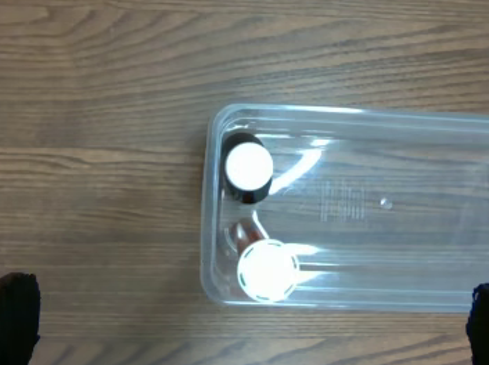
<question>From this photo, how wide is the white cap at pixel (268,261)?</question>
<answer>Approx. 3.3 centimetres.</answer>
